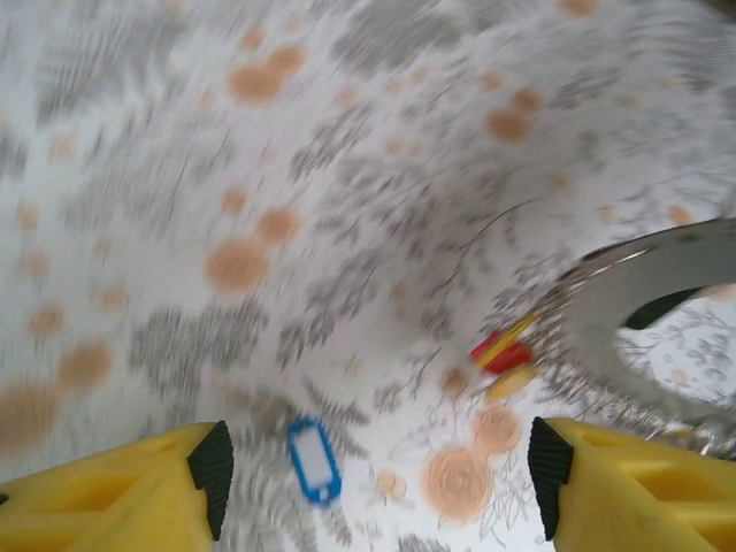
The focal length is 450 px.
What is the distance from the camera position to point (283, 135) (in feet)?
1.168

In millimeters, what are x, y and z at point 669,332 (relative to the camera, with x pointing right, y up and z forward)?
(217, -41, 323)

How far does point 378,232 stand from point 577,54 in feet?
1.005

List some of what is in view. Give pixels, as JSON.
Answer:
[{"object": "red key", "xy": [497, 352]}]

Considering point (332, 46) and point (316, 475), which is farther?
point (332, 46)

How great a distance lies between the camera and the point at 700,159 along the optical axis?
0.406 meters

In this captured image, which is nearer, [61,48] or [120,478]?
[120,478]

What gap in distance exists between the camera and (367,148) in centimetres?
36.1

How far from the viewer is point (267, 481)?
0.248 metres

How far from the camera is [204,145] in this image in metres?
0.342

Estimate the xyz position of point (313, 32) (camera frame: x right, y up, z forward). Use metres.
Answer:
(-0.054, 0.227, 0.414)

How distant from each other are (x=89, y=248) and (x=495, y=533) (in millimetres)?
308

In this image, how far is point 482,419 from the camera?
0.278 m

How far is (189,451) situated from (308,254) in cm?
24.2

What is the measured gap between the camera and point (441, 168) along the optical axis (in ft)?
1.187

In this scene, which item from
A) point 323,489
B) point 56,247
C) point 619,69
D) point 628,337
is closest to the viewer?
point 323,489

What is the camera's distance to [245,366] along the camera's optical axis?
274 millimetres

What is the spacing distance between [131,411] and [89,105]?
0.798 feet
